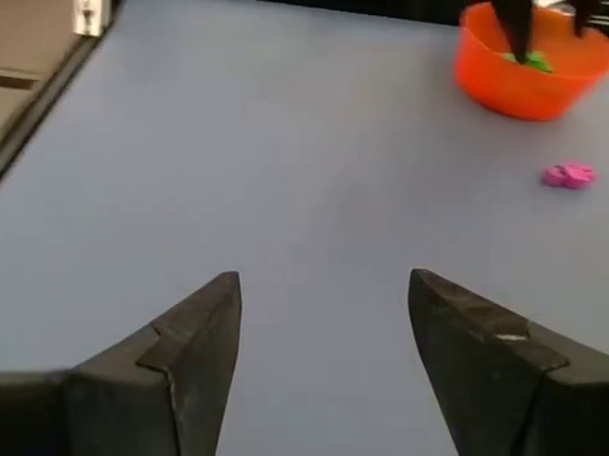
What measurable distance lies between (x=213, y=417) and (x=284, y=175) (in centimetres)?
20.1

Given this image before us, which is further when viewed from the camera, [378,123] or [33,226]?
[378,123]

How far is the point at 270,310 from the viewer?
0.680 ft

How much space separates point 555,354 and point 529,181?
258 mm

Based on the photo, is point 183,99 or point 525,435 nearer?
point 525,435

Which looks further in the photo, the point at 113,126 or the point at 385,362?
the point at 113,126

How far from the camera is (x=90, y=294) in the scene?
0.201 meters

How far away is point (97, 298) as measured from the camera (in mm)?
200

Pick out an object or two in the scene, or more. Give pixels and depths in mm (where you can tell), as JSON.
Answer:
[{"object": "pink trinket", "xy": [569, 176], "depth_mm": 282}, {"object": "bowl", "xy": [534, 57]}]

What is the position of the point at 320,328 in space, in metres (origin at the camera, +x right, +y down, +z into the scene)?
(0.008, 0.049, 0.204)

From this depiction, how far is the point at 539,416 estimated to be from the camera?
0.062 metres

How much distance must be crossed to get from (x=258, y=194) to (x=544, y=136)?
231 mm

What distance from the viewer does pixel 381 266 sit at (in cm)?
23.2

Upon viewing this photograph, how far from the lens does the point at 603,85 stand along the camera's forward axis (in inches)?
15.18

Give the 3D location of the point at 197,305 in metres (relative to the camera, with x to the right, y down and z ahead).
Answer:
(-0.022, 0.016, 0.083)

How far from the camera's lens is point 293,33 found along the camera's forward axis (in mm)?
391

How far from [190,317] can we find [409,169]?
235 millimetres

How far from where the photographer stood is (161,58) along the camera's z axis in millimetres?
343
